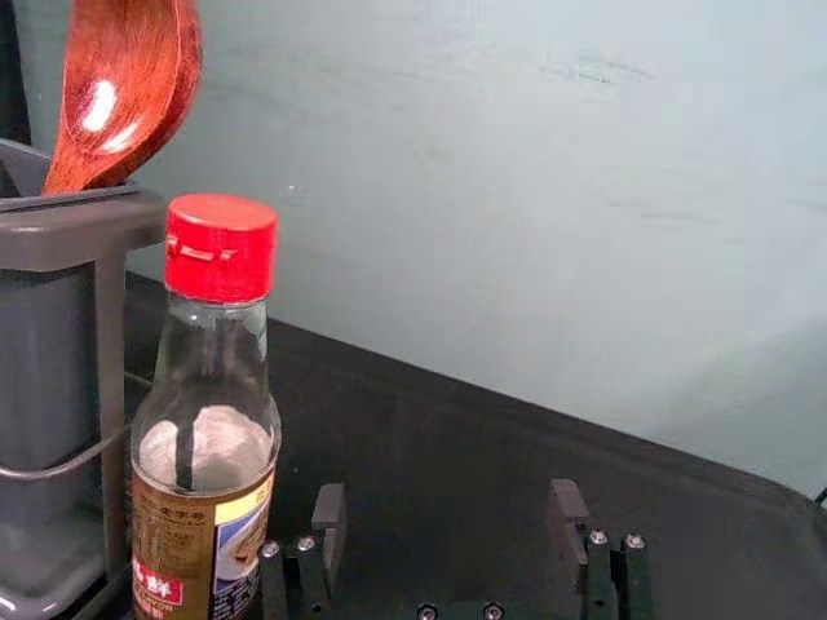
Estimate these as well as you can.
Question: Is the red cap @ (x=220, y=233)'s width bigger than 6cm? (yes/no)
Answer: no

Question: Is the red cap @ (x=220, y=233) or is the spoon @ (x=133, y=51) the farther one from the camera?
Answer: the spoon

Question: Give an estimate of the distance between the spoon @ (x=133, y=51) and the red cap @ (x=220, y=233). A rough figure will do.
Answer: around 7cm

